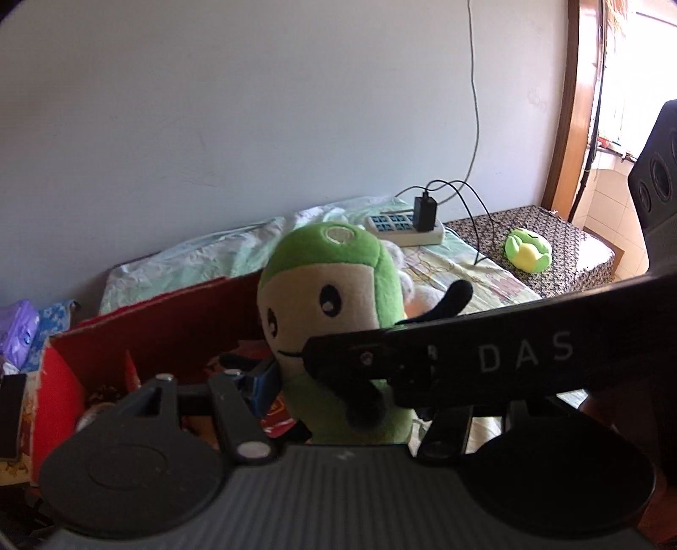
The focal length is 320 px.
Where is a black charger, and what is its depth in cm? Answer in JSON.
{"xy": [424, 205], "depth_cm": 60.2}
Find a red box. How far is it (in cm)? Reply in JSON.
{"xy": [172, 333], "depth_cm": 31.9}
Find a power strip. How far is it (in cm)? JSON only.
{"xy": [393, 228], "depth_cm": 65.1}
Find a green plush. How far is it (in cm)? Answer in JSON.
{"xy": [527, 251], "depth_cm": 80.0}
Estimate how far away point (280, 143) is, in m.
0.653
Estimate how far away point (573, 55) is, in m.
0.852
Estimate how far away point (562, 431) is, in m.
0.058
